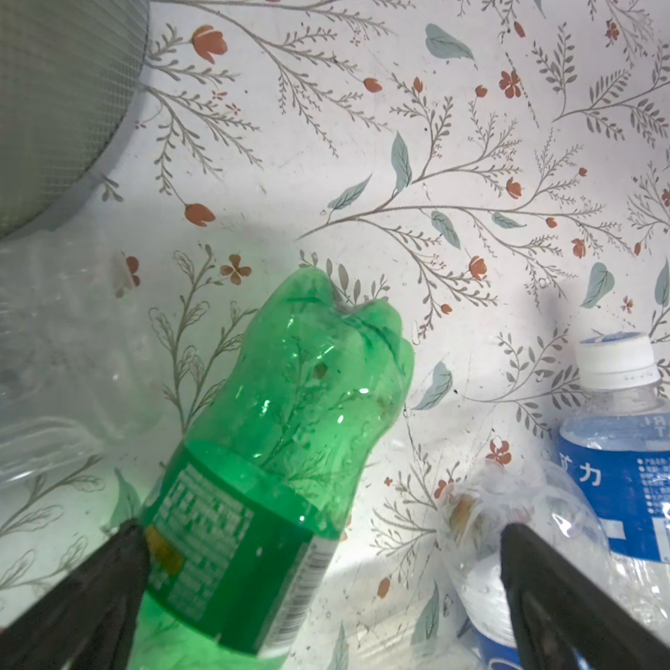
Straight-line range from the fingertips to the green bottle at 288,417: 0.033 m.
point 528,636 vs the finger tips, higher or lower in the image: Lower.
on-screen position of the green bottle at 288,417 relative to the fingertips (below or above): Above.
